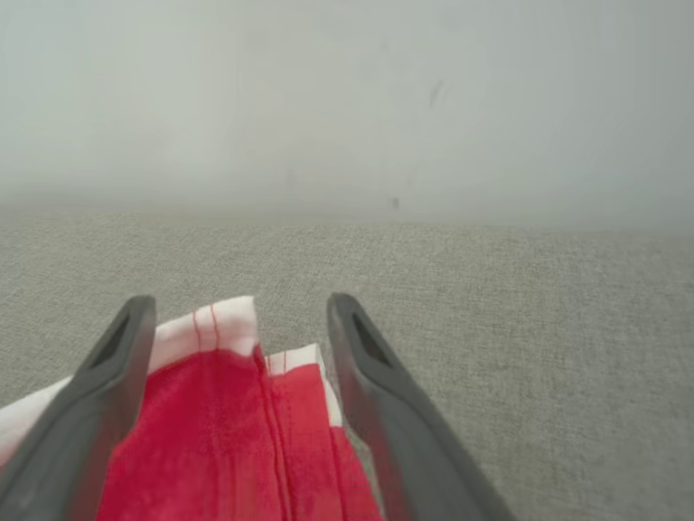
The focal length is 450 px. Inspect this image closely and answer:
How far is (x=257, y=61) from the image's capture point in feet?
0.94

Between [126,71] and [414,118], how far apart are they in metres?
0.21

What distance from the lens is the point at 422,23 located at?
26.0 cm

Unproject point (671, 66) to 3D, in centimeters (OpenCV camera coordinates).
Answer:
(16.6, -10.0, 26.0)

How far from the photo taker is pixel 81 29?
0.929ft

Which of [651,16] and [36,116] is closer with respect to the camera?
[651,16]

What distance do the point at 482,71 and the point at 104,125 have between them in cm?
28.5

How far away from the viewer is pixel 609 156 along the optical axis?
301 millimetres

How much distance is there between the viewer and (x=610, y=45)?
25.7 cm

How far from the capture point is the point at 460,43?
0.871ft

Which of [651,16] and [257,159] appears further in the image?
[257,159]

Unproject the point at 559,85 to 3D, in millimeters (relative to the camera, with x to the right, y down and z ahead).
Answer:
(117, -98, 275)

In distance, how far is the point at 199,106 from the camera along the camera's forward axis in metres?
0.32

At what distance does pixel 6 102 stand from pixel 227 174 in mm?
210

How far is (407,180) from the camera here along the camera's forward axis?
0.34 metres

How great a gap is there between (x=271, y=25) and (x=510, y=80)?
14.4 centimetres

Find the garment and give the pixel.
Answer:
(229, 478)
